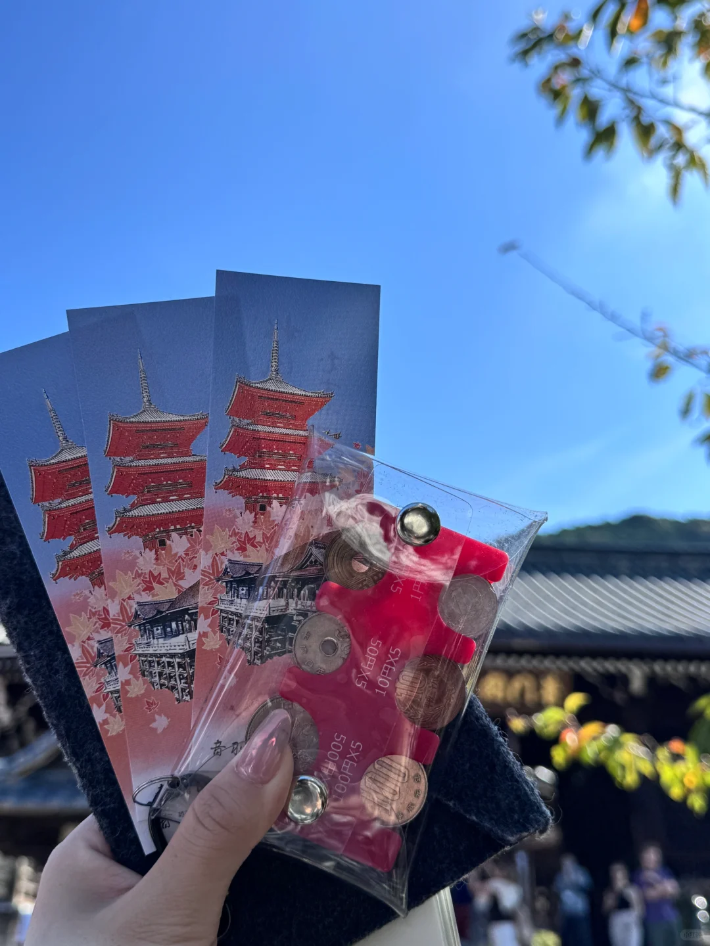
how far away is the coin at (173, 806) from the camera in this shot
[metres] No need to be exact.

approx. 0.29m

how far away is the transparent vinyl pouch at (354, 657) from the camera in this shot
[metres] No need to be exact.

approx. 0.29m

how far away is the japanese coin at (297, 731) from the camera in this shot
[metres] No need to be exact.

approx. 0.28m

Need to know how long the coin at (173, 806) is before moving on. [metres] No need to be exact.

approx. 0.03m

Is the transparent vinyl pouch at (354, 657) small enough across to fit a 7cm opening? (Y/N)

N

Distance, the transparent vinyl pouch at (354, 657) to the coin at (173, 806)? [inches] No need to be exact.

approx. 3in

